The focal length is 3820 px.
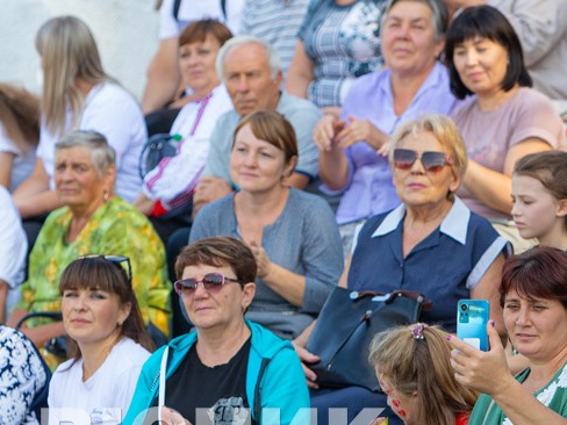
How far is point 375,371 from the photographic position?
10961mm

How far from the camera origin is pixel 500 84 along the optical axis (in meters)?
14.3

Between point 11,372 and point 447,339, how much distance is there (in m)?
3.00

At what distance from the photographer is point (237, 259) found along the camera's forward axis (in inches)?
463

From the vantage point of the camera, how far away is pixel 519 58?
47.3ft

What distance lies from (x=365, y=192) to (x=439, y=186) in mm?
2583

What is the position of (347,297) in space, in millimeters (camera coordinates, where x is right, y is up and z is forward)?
(216, -286, 12800)

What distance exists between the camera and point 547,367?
9836mm

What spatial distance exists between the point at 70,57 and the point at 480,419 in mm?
7739

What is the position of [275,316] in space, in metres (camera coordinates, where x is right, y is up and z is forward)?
(-0.03, -0.38, 13.86)

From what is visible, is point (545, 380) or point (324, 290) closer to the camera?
point (545, 380)

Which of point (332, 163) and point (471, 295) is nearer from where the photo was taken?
point (471, 295)

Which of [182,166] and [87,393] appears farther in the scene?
[182,166]

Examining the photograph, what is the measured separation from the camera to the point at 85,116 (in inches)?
678

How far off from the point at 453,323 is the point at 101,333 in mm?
1149

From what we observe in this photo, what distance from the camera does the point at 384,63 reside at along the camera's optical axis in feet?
53.7

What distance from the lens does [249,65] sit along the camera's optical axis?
50.3 ft

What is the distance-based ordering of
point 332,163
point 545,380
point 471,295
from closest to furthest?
point 545,380 → point 471,295 → point 332,163

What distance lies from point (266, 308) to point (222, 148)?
1843 millimetres

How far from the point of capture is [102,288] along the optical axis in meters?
12.4

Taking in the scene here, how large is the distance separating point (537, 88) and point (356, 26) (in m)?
0.84

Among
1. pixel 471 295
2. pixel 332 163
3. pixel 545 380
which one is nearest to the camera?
pixel 545 380

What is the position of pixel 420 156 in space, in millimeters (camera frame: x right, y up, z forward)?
(452, 187, 12688)
